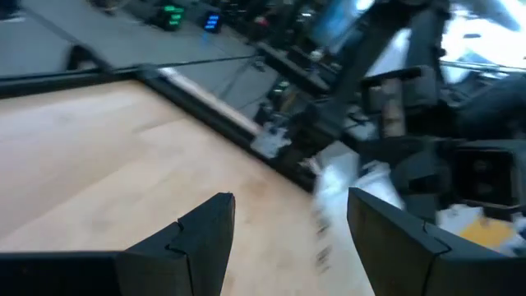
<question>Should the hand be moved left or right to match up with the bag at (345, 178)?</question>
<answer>It's right for the bag at (345, 178).</answer>
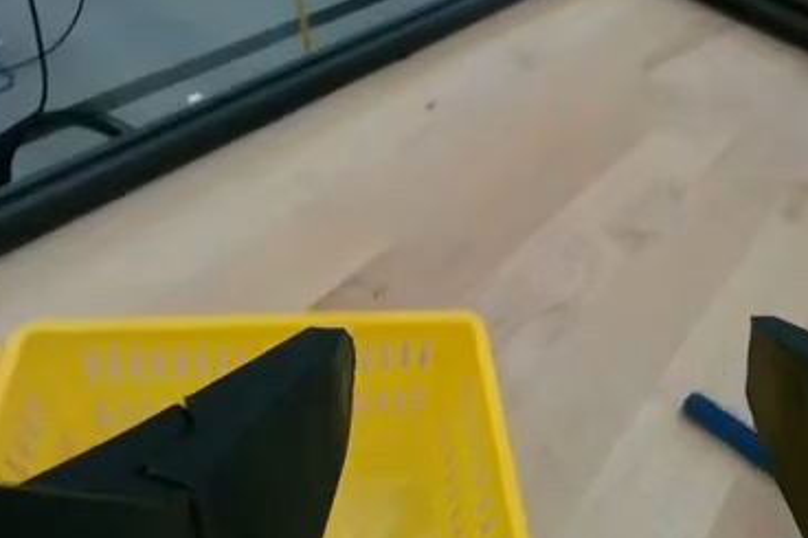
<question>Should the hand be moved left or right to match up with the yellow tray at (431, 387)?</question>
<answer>It's left for the yellow tray at (431, 387).</answer>
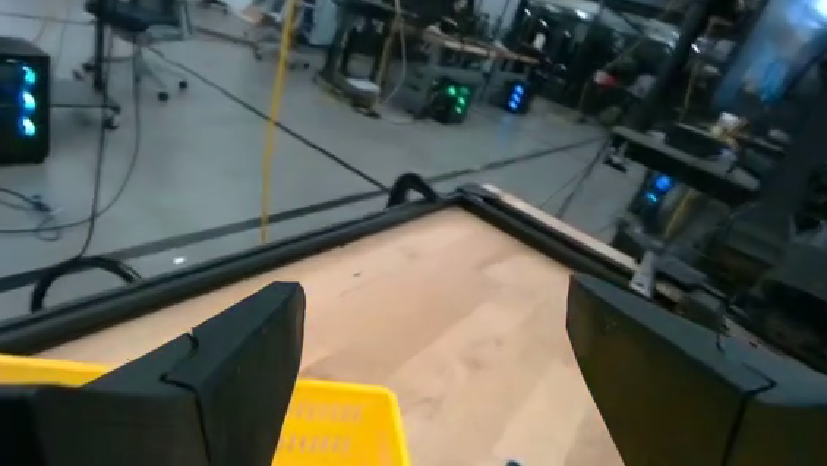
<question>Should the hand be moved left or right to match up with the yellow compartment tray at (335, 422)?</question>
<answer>It's left for the yellow compartment tray at (335, 422).</answer>
